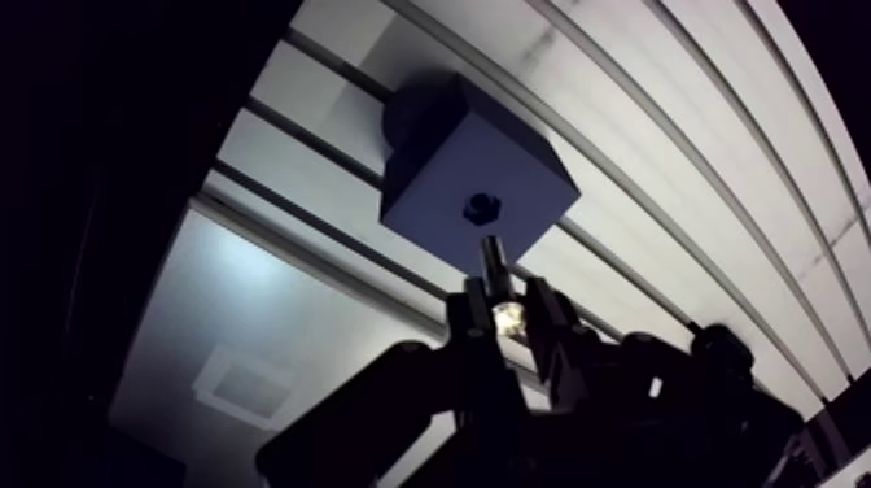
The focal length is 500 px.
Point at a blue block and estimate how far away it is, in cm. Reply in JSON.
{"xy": [473, 153], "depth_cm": 23.1}
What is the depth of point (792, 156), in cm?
30.2
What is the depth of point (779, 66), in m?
0.26
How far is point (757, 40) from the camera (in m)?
0.25
